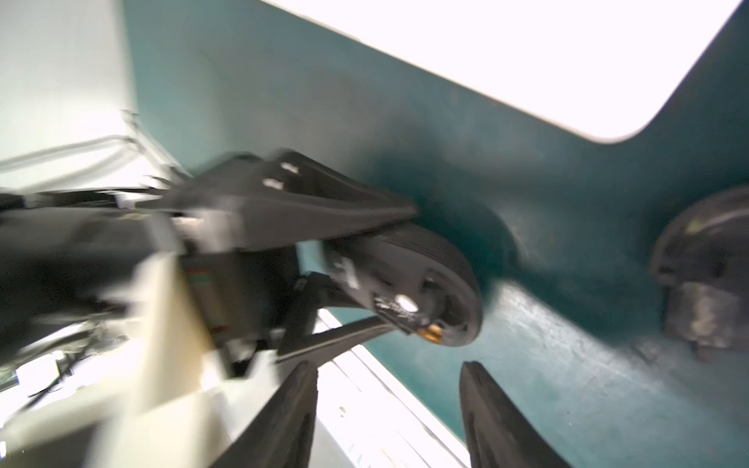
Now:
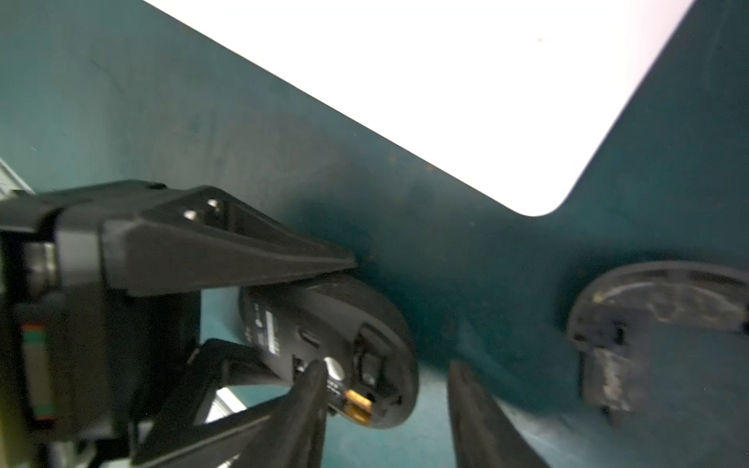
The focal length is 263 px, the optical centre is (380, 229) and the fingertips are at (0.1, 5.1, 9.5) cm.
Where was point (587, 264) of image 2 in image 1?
[686, 187]
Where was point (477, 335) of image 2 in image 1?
[546, 266]
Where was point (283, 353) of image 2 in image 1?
[362, 288]
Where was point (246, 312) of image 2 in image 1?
[328, 256]
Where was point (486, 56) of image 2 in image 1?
out of view
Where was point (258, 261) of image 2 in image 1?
[332, 218]
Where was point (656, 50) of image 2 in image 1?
out of view
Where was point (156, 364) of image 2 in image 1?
[274, 290]
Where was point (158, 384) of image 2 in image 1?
[279, 304]
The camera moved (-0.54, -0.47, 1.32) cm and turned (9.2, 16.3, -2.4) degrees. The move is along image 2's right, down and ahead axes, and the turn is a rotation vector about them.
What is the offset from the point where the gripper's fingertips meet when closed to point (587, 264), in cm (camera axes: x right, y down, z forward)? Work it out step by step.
Match in image 1: (686, 187)
Lens distortion: small
Corrected for the turn = (686, 187) rotated by (-9.2, -16.3, 2.4) degrees = (550, 243)
Parallax in x = 550 - 587 = -37 px
Pixels from centre = 550 - 380 = 170 px
Depth = (focal length × move right - pixels from centre × move ahead) / parallax = (263 × (-0.54) - 170 × 1.32) / (-37) = (-142.02 - 224.4) / (-37) = -366.42 / (-37) = 9.9 cm
Right of the camera = (x - centre x) × depth / focal length = (587 - 380) × 9.9 / 263 = 7.8 cm
Down from the camera = (y - centre y) × depth / focal length = (264 - 229) × 9.9 / 263 = 1.3 cm
Offset = (right, down, depth) - fingertips = (7.8, 1.3, 9.9) - (0.1, 5.1, 9.5) = (7.7, -3.8, 0.4) cm
Would the fingertips close on that exact spot? no
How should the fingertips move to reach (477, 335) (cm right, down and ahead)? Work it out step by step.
Match in image 1: (546, 266)
Lens distortion: small, but non-square pixels can throw off triangulation
Estimated depth ≈ 11.4 cm
Right of the camera ≈ 4.2 cm
Down from the camera ≈ 4.3 cm
Offset = (right, down, depth) - fingertips = (4.2, 4.3, 11.4) - (0.1, 5.1, 9.5) = (4.1, -0.8, 1.9) cm
Would the fingertips close on that exact spot? no
